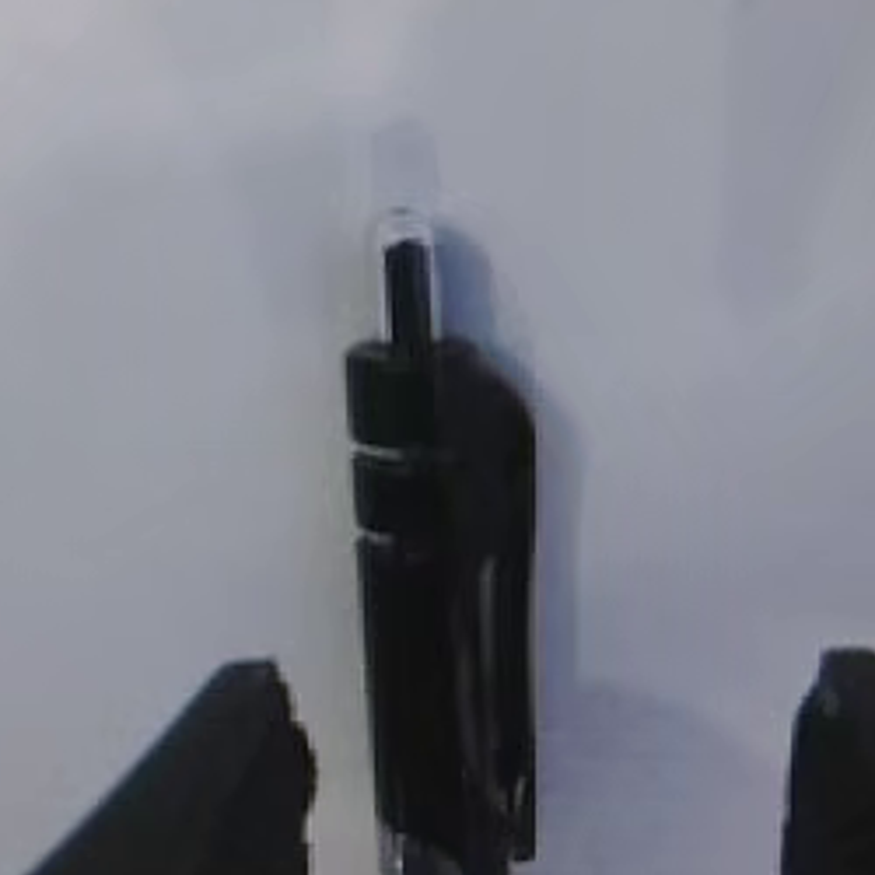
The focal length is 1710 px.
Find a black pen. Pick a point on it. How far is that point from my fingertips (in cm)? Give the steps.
Where the fingertips would meet: at (537, 706), depth ≈ 12.1 cm
Black pen: at (442, 428), depth ≈ 14.6 cm
Ahead = object depth − fingertip depth = 14.6 − 12.1 = 2.5 cm
Right of the fingertips ≈ -0.8 cm
Down from the fingertips ≈ -1.8 cm
Distance = √(ahead² + right² + down²) = √(2.5² + (-0.8)² + (-1.8)²) = 3.2 cm
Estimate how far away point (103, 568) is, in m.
0.157
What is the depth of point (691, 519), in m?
0.156
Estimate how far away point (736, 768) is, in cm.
16.1
